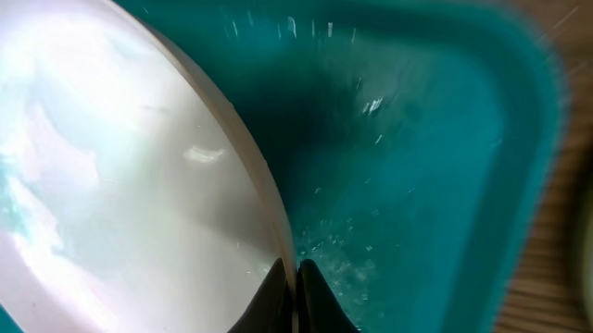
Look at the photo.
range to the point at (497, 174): 12.9 centimetres
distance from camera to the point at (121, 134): 10.5 centimetres
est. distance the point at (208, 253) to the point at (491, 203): 12.2 centimetres
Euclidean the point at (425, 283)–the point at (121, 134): 14.8 centimetres
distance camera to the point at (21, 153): 13.4 centimetres
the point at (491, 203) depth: 13.2 centimetres
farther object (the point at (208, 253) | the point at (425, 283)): The point at (425, 283)
